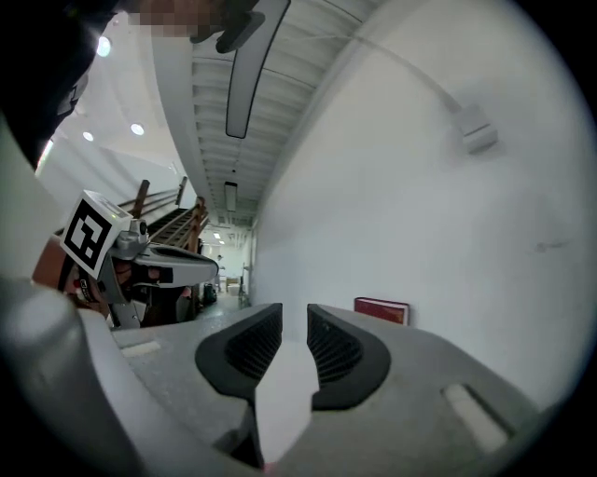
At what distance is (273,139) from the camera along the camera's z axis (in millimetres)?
1480

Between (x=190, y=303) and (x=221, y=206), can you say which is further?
(x=221, y=206)

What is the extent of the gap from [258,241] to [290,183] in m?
1.532

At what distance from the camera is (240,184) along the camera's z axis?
2.429 m

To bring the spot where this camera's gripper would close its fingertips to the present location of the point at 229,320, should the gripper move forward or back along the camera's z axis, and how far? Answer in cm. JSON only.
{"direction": "back", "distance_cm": 3.3}

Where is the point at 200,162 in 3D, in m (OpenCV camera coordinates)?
(-1.421, -1.085, 1.714)

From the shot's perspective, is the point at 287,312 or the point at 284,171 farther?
the point at 284,171

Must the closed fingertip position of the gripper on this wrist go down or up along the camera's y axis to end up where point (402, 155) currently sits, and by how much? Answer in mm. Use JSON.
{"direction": "up", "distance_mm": 280}

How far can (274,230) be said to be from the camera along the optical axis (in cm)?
151.9

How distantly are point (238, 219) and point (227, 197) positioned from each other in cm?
155.9

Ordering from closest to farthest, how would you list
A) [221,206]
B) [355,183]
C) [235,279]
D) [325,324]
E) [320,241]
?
[325,324]
[355,183]
[320,241]
[221,206]
[235,279]

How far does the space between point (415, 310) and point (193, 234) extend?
2922 millimetres

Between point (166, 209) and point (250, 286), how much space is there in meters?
3.081

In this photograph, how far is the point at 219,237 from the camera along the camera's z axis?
411.9cm

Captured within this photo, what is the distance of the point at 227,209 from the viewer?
2809 millimetres

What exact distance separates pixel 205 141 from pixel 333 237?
6.441ft

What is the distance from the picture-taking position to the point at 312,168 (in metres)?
0.817

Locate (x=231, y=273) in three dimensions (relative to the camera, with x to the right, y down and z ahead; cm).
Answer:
(-194.5, 115.6, 398.2)

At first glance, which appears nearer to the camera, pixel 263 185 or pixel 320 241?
pixel 320 241

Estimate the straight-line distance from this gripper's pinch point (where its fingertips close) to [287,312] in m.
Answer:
1.018

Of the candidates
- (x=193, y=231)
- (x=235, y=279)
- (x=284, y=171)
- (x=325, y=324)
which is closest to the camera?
(x=325, y=324)

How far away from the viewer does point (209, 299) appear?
2.862 meters

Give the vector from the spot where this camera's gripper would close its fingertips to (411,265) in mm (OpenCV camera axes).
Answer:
(292, 20, 178)

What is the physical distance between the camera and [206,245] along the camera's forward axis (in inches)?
155.80

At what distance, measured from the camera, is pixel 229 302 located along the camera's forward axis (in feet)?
9.985

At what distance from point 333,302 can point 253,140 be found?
1846 millimetres

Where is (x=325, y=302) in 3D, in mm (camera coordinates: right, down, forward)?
(132, 303, 593)
